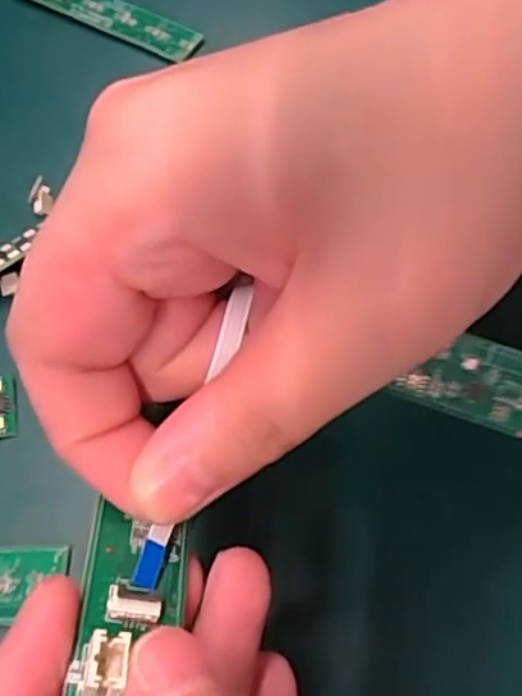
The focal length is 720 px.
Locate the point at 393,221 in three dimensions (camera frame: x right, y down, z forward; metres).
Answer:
(0.020, -0.019, 0.105)

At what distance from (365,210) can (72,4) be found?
22.3 cm

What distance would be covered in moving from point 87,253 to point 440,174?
0.180ft

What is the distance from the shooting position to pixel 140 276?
4.37 inches

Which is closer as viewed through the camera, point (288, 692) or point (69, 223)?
point (69, 223)

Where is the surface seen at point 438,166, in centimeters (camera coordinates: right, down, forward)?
(2.7, -2.8, 10.6)

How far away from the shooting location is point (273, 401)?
0.118m

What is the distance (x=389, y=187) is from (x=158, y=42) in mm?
194

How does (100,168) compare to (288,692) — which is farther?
(288,692)

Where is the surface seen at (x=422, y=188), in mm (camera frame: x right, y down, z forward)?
(25, -24, 106)

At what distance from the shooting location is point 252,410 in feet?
0.390

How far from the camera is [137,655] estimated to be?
113 mm

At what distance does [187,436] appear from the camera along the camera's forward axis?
4.90 inches

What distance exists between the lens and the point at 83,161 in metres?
0.108

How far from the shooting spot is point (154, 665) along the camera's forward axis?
0.365 ft

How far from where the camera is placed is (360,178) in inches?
4.07

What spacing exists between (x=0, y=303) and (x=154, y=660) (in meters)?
0.139

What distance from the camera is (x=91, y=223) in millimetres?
107
